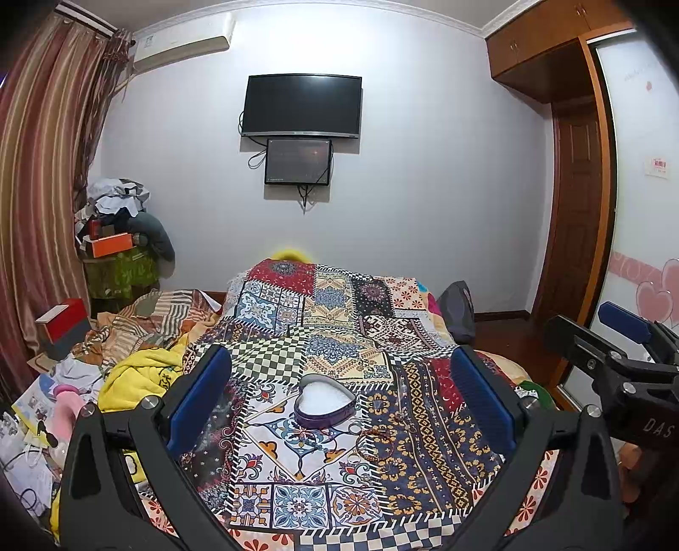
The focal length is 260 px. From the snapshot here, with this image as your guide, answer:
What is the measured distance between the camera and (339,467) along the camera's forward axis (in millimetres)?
278

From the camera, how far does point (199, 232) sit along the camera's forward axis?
1.58 metres

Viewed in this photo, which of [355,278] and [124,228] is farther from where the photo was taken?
[124,228]

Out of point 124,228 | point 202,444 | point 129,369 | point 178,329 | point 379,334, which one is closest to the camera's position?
point 202,444

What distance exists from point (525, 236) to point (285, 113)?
6.723 ft

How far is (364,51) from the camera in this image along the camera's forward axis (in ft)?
4.23

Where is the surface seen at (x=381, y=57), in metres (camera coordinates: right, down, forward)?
(0.276, -1.470, 1.312)

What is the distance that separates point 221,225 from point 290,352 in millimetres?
1369

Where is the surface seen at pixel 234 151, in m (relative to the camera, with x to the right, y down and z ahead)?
(-0.683, -0.784, 1.444)

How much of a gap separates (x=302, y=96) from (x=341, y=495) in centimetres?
175.1

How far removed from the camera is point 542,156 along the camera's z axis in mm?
1585

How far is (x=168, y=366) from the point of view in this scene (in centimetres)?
49.7

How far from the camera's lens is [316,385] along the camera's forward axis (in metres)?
0.42

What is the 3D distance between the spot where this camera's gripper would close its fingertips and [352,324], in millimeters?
705

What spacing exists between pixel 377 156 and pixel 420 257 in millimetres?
752

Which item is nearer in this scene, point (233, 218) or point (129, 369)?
point (129, 369)

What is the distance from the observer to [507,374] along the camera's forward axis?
430 mm

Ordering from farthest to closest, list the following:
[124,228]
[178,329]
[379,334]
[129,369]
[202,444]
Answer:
[124,228], [178,329], [379,334], [129,369], [202,444]

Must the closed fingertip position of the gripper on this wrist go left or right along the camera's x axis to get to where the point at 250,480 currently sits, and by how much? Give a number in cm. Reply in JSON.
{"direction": "left", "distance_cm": 11.9}

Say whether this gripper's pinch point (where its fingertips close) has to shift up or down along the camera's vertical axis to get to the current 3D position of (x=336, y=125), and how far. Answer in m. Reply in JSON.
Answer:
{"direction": "up", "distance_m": 0.927}

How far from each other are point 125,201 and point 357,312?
1.54 meters

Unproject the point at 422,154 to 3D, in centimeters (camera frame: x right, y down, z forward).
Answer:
(53.9, -79.1, 154.7)

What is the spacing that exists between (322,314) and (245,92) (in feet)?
4.97

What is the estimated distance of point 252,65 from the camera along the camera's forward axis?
4.140 ft

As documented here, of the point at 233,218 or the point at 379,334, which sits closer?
the point at 379,334

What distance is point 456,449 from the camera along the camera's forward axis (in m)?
0.30

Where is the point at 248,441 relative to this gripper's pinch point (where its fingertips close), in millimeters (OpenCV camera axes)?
(-135, 213, 178)
